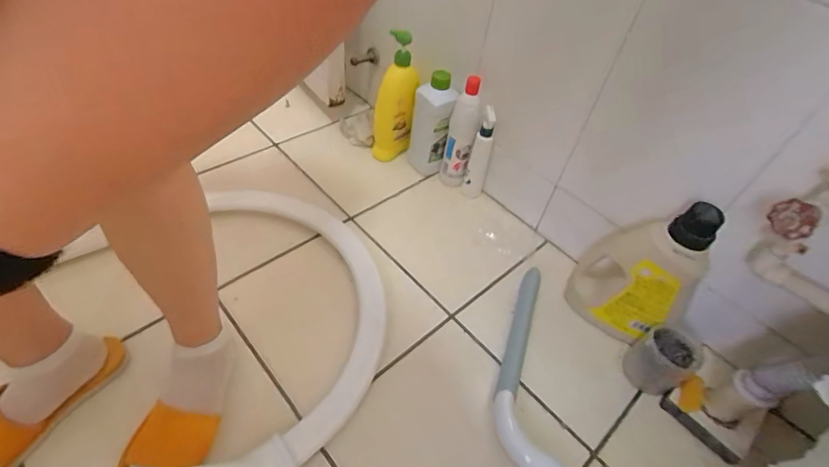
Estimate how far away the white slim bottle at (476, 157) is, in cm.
92.7
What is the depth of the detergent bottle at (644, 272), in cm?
68.6
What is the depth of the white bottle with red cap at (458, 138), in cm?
92.5
